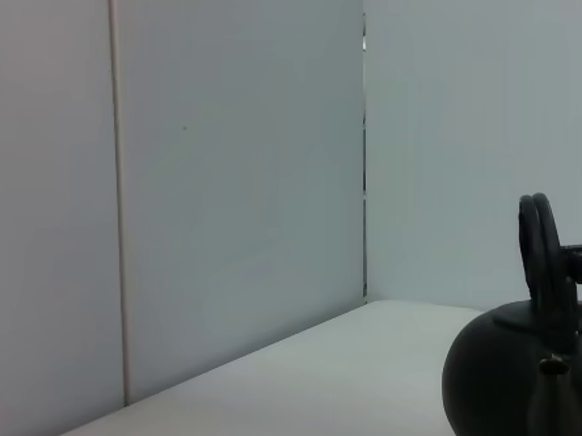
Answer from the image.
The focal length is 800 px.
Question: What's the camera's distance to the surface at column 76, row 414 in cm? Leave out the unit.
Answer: 58.2

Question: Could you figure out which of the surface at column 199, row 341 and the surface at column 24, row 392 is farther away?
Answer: surface at column 199, row 341

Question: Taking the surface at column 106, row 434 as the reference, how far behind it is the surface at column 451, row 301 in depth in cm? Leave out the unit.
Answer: 36.3

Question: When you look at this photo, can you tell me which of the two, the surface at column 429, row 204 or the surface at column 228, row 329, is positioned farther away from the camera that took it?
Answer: surface at column 429, row 204

